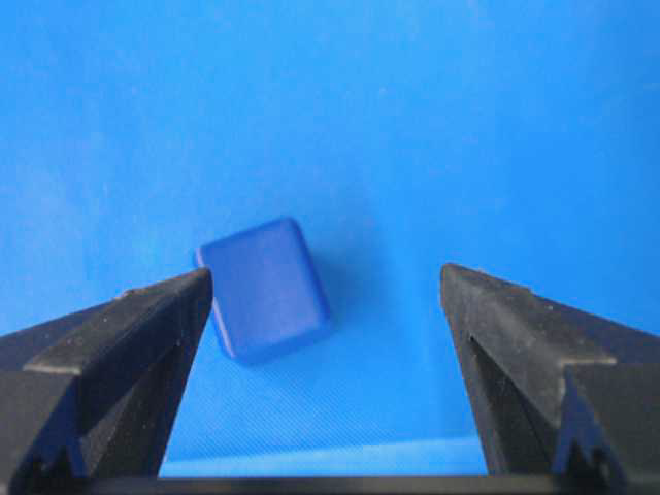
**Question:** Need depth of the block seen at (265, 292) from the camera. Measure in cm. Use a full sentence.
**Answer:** The depth of the block seen at (265, 292) is 22.8 centimeters.

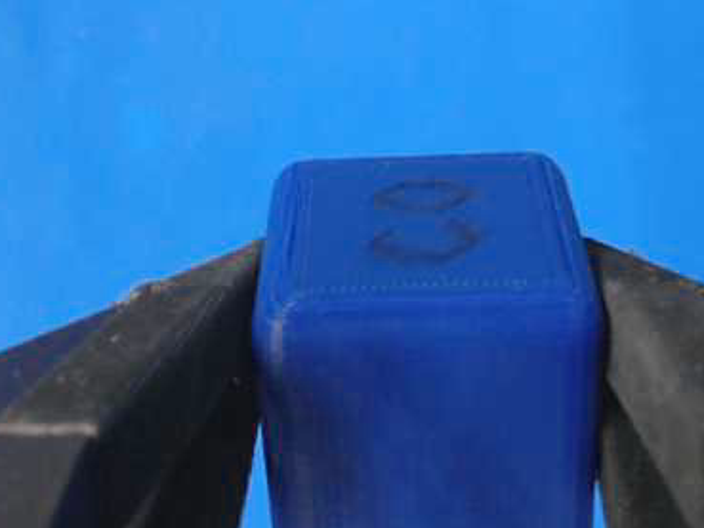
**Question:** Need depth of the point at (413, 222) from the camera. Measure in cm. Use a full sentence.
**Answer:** The depth of the point at (413, 222) is 13.6 centimeters.

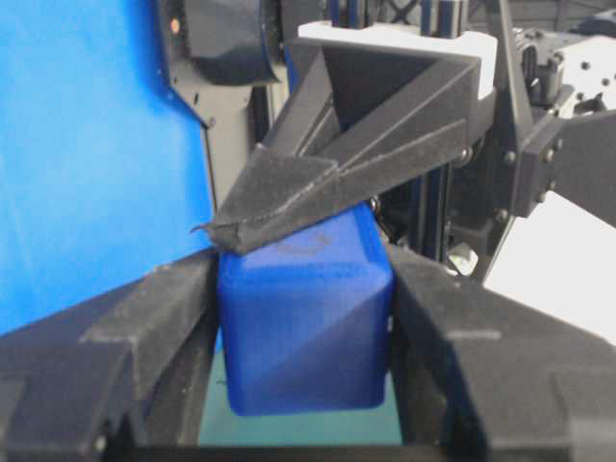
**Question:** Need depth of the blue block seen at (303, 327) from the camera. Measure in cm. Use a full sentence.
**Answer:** The depth of the blue block seen at (303, 327) is 12.7 centimeters.

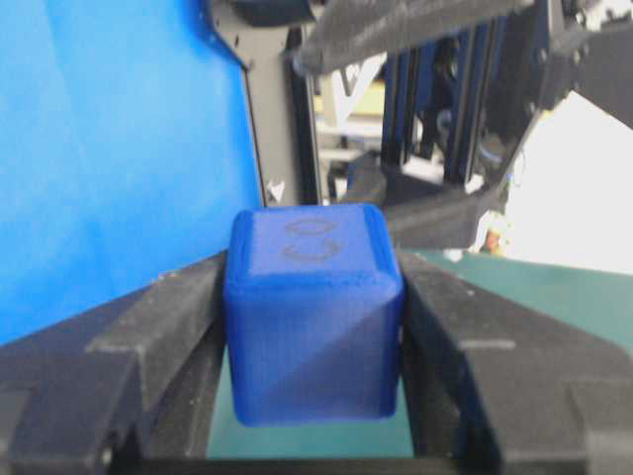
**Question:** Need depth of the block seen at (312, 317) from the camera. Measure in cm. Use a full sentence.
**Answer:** The depth of the block seen at (312, 317) is 12.7 centimeters.

